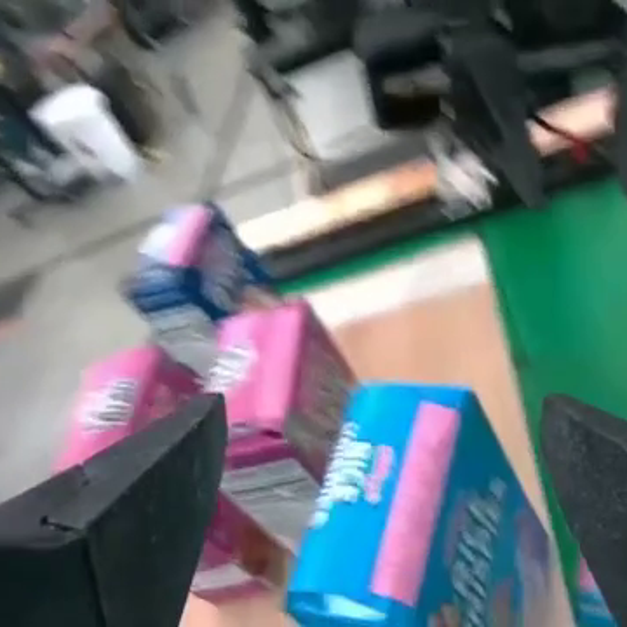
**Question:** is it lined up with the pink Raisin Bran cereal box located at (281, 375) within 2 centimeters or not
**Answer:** No.

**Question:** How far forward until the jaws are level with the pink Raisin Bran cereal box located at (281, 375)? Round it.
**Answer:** 9 centimeters.

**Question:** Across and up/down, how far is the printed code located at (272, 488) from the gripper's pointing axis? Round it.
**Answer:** Left: 3 centimeters, then down: 7 centimeters.

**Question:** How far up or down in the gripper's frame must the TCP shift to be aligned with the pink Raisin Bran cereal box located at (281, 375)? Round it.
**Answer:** Down: 3 centimeters.

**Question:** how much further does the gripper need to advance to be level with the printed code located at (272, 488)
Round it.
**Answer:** 8 centimeters.

